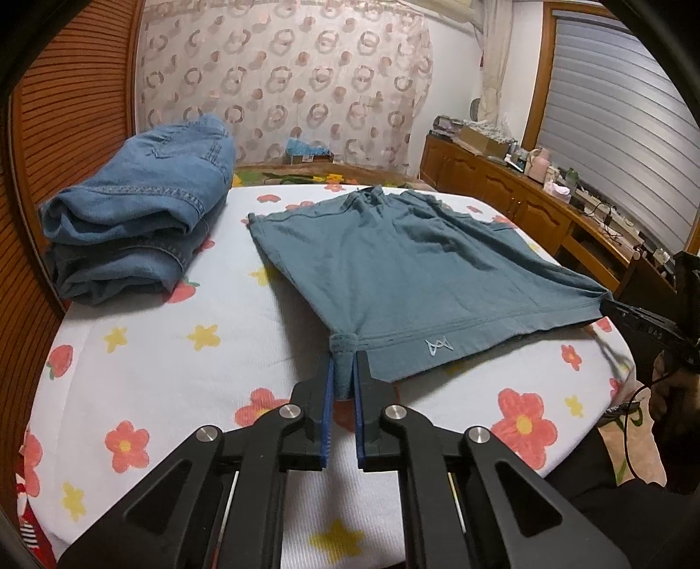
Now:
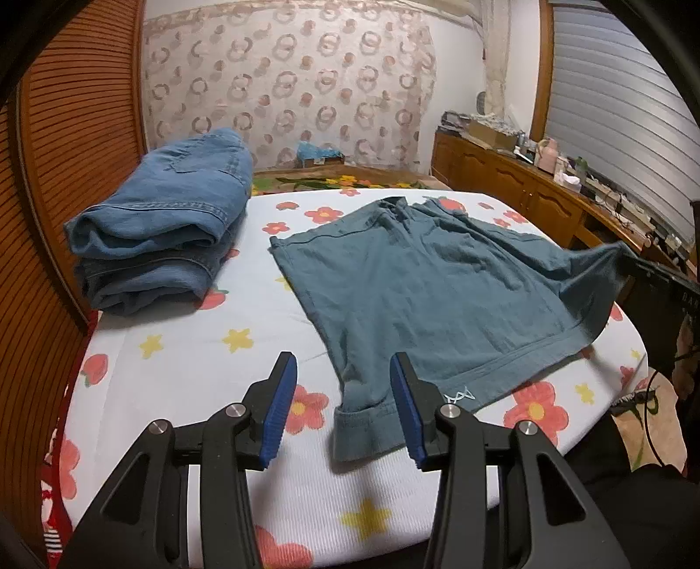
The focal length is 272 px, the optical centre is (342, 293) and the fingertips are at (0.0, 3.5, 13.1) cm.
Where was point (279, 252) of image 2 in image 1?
[254, 226]
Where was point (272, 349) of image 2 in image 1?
[239, 349]
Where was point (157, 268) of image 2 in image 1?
[126, 256]
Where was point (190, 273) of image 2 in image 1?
[159, 263]
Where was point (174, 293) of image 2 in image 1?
[142, 284]
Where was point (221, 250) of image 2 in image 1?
[195, 240]
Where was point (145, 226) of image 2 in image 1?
[116, 210]
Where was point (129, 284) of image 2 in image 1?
[97, 272]
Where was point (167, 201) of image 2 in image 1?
[141, 185]
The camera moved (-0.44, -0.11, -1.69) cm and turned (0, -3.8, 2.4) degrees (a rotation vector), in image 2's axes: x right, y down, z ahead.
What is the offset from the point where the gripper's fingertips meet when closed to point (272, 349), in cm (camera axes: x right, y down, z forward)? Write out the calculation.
In image 1: (239, 349)
Lens distortion: too large to triangulate
Estimated depth ≈ 19.1 cm
Right of the camera ≈ -5.1 cm
Down from the camera ≈ 4.1 cm
From the fingertips = (right, down, depth) - fingertips = (-5.1, 4.1, 19.1) - (0.0, 3.5, 13.1) = (-5.1, 0.6, 6.0) cm
Between the fingers? no
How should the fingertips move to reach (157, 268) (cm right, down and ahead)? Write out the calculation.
In image 1: (126, 256)
Lens distortion: too large to triangulate
Estimated depth ≈ 19.2 cm
Right of the camera ≈ -15.7 cm
Down from the camera ≈ -2.2 cm
From the fingertips = (right, down, depth) - fingertips = (-15.7, -2.2, 19.2) - (0.0, 3.5, 13.1) = (-15.7, -5.7, 6.1) cm
Between the fingers? no
